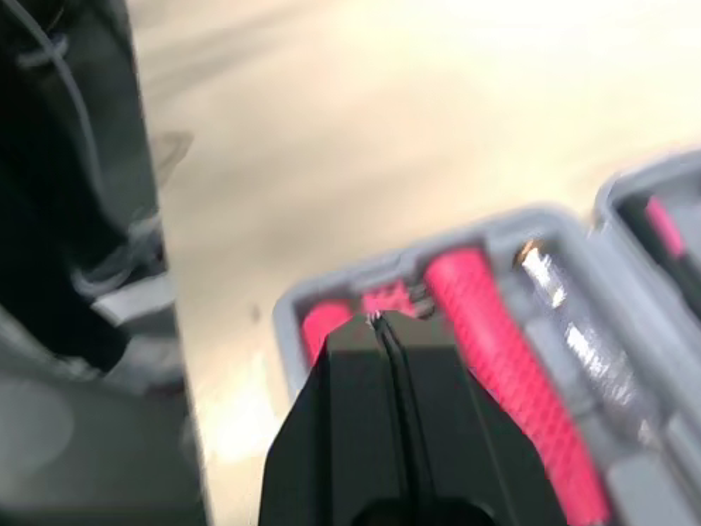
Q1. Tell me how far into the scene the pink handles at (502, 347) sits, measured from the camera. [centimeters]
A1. 18.6

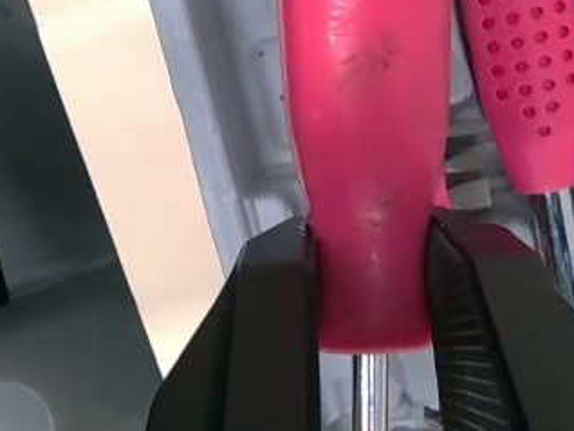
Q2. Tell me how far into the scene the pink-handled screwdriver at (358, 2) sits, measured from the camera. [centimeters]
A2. 8.1

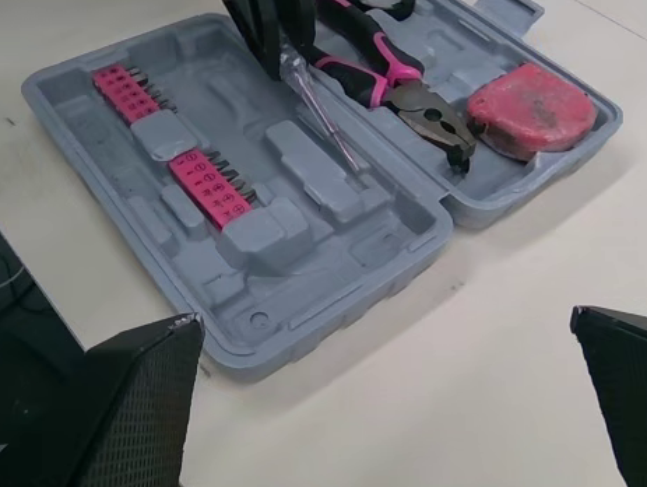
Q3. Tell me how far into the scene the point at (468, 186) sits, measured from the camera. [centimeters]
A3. 27.1

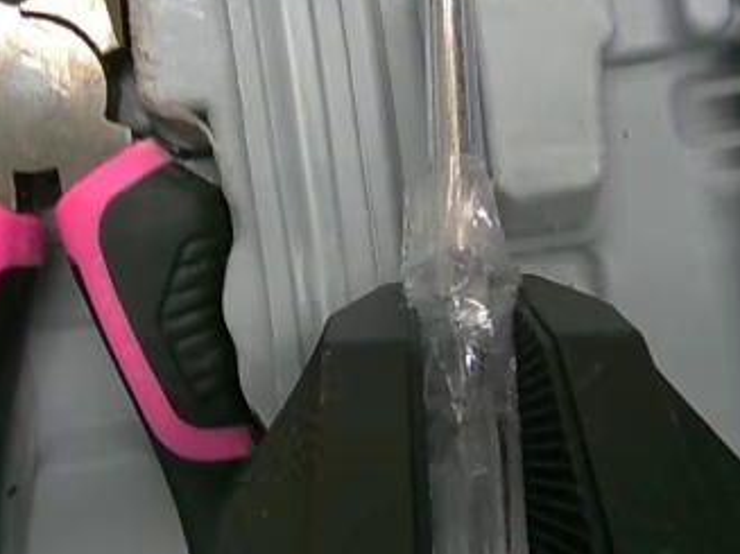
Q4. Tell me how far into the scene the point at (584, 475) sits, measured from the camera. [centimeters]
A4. 6.8

